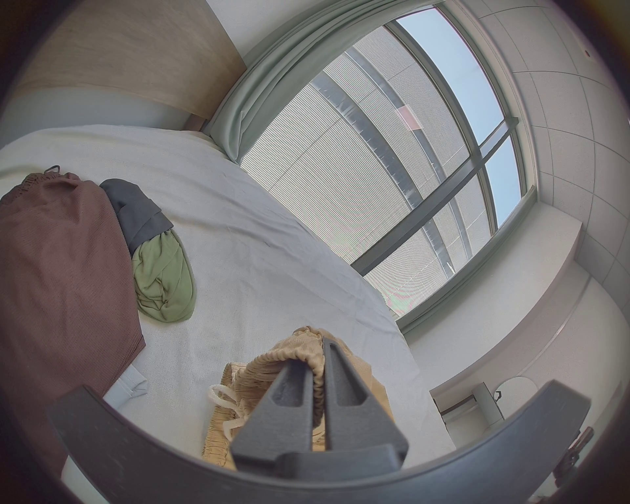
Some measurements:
Quick one: depth of the spot at pixel (322, 161) (inches)?

Approximately 42.9 in

Distance of the spot at pixel (346, 175) from the lens (inches)?

Approximately 45.8 in

Which is further into the scene, the spot at pixel (233, 253) or the spot at pixel (260, 218)?

The spot at pixel (260, 218)

Which has the larger distance to the camera, the spot at pixel (351, 322) or the spot at pixel (387, 179)?

The spot at pixel (387, 179)

